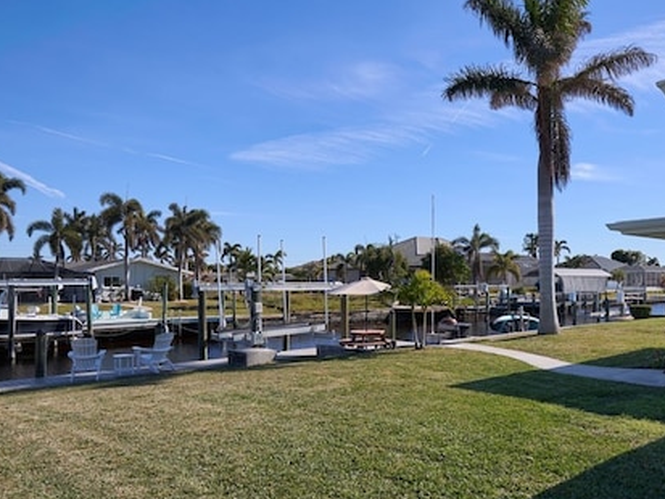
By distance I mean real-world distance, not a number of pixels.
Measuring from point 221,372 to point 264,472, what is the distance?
25.7ft

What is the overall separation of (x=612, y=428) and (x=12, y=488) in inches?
251

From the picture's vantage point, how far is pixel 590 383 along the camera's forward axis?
1038 centimetres

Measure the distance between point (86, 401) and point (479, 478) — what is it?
23.2 ft

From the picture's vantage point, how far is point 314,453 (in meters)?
6.34

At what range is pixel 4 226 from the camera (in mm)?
52016

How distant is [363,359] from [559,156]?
410 inches

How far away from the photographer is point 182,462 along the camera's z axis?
6.19 m

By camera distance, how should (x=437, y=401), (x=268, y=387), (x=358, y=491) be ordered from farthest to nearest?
(x=268, y=387), (x=437, y=401), (x=358, y=491)

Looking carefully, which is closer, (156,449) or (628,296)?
(156,449)

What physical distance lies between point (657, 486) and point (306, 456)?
11.0 ft

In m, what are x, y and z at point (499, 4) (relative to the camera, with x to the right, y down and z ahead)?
(5.49, -8.00, 19.51)

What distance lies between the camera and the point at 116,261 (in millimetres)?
71658

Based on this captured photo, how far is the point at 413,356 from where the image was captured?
1533cm

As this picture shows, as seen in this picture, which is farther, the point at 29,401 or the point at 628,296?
the point at 628,296

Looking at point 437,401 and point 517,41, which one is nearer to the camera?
point 437,401

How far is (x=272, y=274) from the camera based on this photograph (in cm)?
6779

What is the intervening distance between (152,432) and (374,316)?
1511 inches

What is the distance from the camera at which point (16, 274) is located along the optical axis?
64.2 metres

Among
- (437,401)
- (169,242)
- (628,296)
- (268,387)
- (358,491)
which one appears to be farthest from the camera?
(169,242)

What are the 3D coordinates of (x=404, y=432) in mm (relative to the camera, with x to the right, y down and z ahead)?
(876, 2201, 7086)

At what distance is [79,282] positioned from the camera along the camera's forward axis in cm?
2849

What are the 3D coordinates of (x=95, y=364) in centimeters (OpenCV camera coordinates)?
(-507, 251, 1345)
